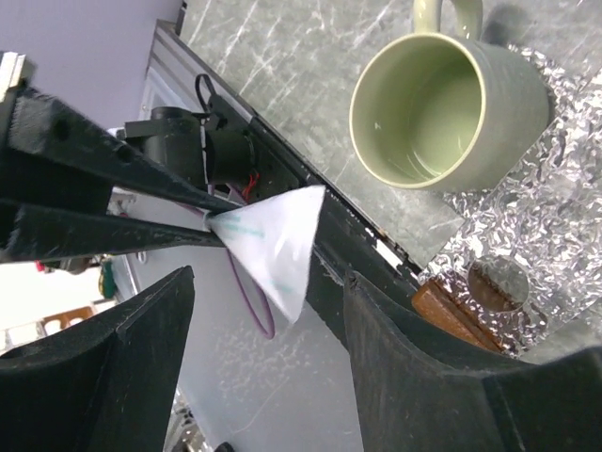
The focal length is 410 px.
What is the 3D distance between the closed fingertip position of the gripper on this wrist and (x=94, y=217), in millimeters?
79

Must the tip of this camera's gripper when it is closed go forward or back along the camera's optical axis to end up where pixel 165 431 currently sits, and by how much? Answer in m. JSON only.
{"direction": "back", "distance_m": 0.036}

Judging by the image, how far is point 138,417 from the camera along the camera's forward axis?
0.09 meters

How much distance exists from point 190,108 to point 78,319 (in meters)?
2.44

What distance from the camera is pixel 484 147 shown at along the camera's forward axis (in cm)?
22.8

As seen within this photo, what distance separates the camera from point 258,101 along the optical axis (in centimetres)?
48.0

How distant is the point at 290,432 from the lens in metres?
0.51

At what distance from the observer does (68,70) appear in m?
0.58

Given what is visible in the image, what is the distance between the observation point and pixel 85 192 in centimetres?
17.1

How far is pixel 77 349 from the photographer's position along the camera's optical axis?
7.1 cm

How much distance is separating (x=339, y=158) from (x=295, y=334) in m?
0.21

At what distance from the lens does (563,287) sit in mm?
222

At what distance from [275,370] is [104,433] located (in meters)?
0.46

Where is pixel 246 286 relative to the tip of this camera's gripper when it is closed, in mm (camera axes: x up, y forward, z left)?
(-61, 382, 58)

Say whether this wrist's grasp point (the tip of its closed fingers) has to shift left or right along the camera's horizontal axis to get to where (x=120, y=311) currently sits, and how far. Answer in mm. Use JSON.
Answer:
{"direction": "left", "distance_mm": 31}

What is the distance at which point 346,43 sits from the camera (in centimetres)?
38.1

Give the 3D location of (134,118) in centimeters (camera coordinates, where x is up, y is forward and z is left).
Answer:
(18.9, 70.1, 29.2)

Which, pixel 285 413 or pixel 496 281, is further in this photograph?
pixel 285 413

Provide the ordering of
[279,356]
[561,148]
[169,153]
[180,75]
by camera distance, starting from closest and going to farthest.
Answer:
[561,148] → [169,153] → [279,356] → [180,75]

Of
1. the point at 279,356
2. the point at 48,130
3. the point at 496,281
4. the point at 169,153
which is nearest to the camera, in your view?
the point at 48,130

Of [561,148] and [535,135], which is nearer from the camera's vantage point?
[561,148]

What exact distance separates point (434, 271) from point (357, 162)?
151 mm

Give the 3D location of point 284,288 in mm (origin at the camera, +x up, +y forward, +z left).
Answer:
(-24, 154, 6)

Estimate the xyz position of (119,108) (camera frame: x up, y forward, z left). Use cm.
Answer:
(19.8, 67.3, 30.7)

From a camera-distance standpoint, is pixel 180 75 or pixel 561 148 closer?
pixel 561 148

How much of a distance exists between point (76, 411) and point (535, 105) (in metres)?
0.28

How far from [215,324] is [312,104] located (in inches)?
13.93
